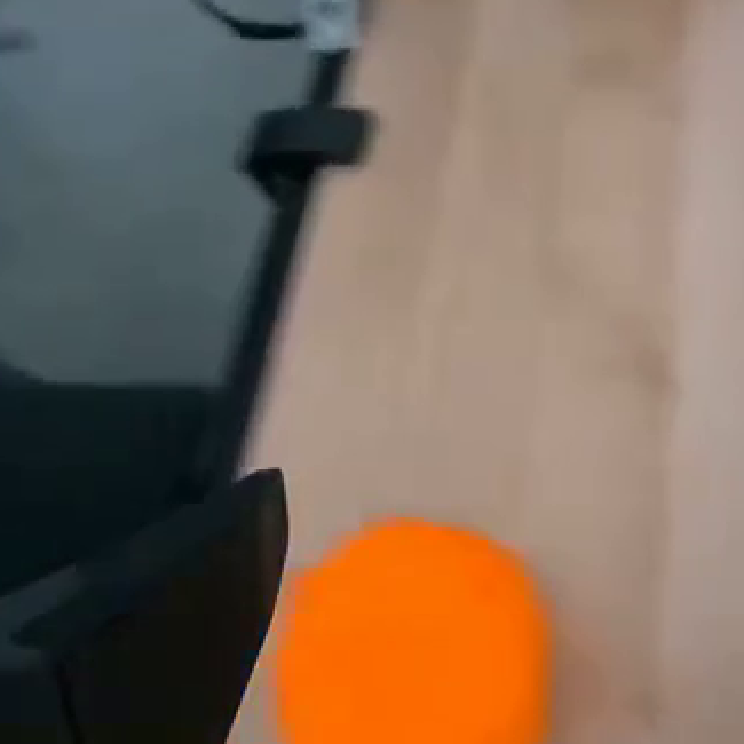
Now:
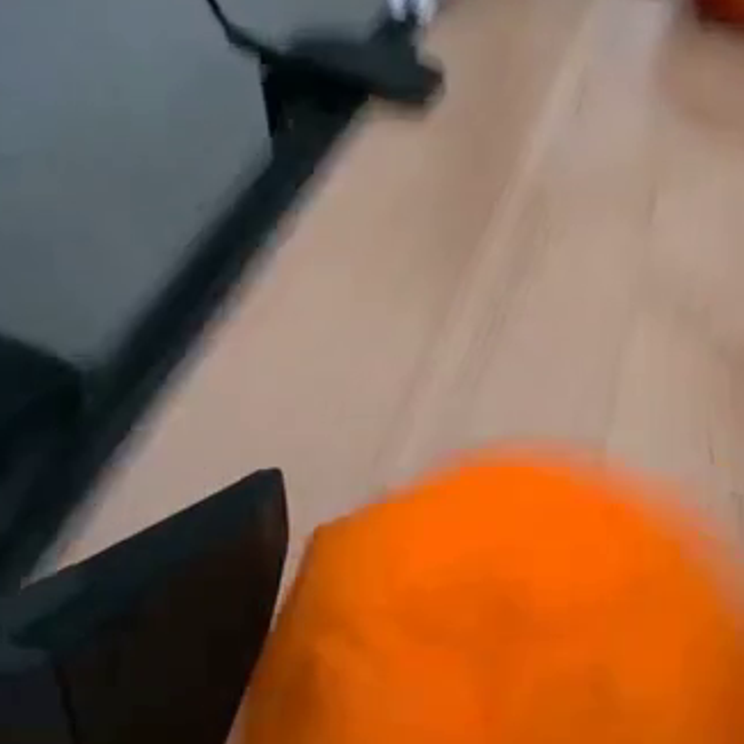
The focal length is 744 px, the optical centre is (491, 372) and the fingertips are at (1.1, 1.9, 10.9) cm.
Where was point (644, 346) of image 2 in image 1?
[554, 330]
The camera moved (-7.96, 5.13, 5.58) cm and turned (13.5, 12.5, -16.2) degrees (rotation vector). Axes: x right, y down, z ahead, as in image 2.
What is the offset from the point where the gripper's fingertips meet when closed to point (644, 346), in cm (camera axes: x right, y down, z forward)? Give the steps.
Same point in image 1: (554, 330)
Lens distortion: small
Corrected for the turn = (554, 330) rotated by (-13.5, -12.5, 16.2) degrees = (376, 502)
Shift in x = 376 - 644 = -268 px
Pixels from centre = 376 - 491 = -115 px
Depth = (focal length × move right - pixels from centre × move ahead) / shift = (744 × (-7.96) - (-115) × 5.58) / (-268) = (-5922.24 - (-641.7)) / (-268) = -5280.54 / (-268) = 19.7 cm
Right of the camera = (x - centre x) × depth / focal length = (644 - 491) × 19.7 / 744 = 4.1 cm
Down from the camera = (y - centre y) × depth / focal length = (346 - 372) × 19.7 / 744 = -0.7 cm
Offset = (right, down, depth) - fingertips = (4.1, -0.7, 19.7) - (1.1, 1.9, 10.9) = (3.0, -2.6, 8.8) cm
Between the fingers? no
